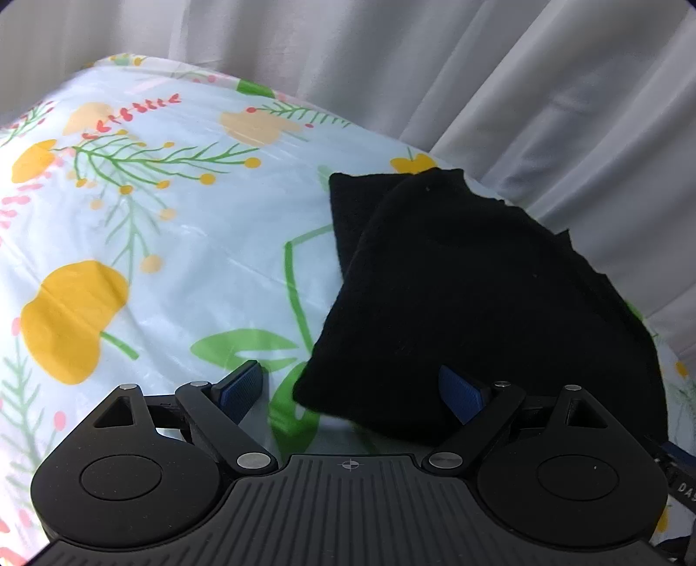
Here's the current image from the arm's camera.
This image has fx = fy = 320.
closer one? the spot at (292, 147) / the spot at (399, 167)

the spot at (292, 147)

closer one? the spot at (179, 164) / the spot at (115, 203)

the spot at (115, 203)

closer one? the spot at (132, 341) / the spot at (211, 69)

the spot at (132, 341)

Looking at this photo, what's the depth of the spot at (247, 479)? Roughly is fine. Write numbers in words.

five centimetres

What is the Euclidean distance between the spot at (179, 164) and the spot at (399, 167)? Roughly is fine. Write numbers in words.

twenty-one centimetres

Give the 3D distance separating the spot at (115, 203) and the spot at (247, 479). Roughly is fine. Write numbers in words.

twenty-two centimetres

